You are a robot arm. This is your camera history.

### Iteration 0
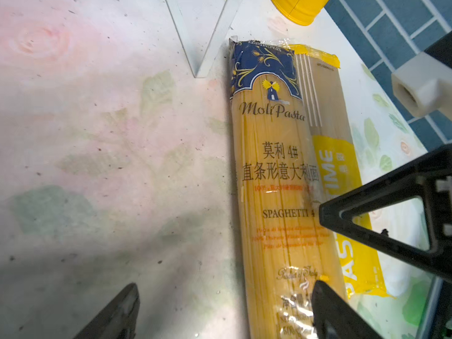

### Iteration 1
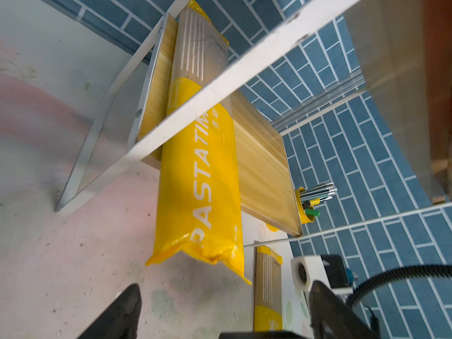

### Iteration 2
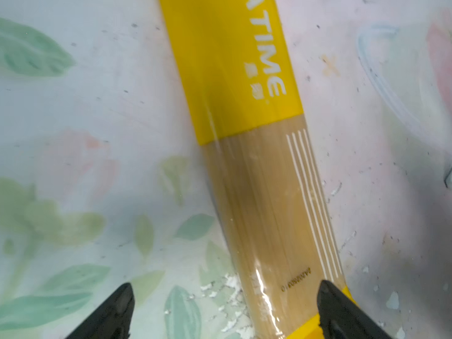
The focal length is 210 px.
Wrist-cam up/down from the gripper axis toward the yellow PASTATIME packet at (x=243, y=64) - up
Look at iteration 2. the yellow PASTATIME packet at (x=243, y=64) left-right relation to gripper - right
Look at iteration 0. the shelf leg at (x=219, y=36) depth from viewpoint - 6.9 inches
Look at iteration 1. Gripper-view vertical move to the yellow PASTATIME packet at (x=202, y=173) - up
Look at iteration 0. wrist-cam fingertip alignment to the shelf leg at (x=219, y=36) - left 0.1 inches; up 4.1 inches
